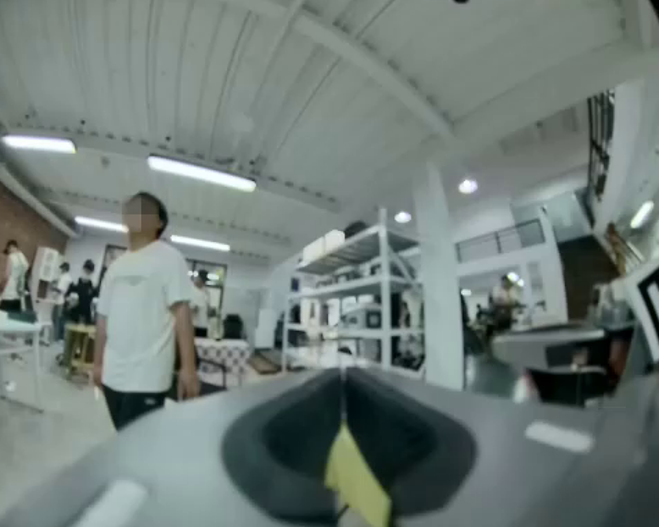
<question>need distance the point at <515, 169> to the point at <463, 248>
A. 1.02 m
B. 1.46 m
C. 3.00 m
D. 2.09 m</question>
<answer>C</answer>
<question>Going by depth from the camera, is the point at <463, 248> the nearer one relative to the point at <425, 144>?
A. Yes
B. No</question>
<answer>B</answer>
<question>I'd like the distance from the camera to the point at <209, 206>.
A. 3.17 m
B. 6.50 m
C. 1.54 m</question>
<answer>A</answer>
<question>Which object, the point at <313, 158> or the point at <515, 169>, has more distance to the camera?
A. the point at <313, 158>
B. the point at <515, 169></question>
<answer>B</answer>
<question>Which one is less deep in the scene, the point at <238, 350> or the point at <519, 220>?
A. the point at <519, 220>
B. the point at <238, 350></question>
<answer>B</answer>
